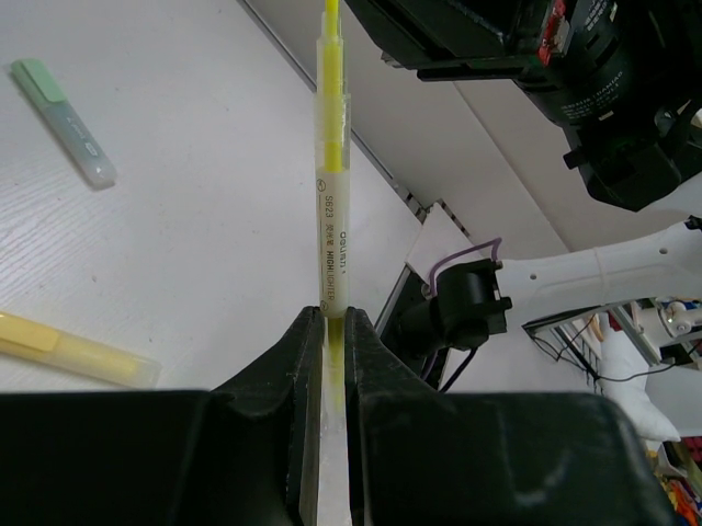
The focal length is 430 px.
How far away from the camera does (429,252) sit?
68.1 centimetres

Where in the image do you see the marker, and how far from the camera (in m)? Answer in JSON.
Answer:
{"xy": [331, 197], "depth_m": 0.125}

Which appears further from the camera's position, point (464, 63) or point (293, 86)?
point (293, 86)

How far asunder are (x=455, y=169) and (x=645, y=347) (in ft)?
2.89

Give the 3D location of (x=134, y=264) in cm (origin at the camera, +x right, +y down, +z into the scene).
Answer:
(-18.4, -0.4, 35.8)

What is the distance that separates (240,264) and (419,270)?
30.0 cm

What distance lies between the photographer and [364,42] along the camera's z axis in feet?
2.15

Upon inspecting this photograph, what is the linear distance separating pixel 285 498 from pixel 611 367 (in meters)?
1.17

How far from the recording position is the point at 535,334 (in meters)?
0.82

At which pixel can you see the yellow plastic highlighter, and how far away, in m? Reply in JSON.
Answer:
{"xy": [331, 164], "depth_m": 0.122}

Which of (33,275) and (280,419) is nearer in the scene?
(280,419)

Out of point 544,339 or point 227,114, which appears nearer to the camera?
point 227,114

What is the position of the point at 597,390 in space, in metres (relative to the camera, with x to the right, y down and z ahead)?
(0.531, 0.265, 0.928)

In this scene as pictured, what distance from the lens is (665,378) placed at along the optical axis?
1.48 meters

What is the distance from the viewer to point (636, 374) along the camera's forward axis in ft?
3.75

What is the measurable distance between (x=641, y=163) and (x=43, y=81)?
446 millimetres

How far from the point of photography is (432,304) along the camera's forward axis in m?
0.51

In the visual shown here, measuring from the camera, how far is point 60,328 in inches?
11.94

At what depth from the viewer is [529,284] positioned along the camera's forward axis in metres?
0.44
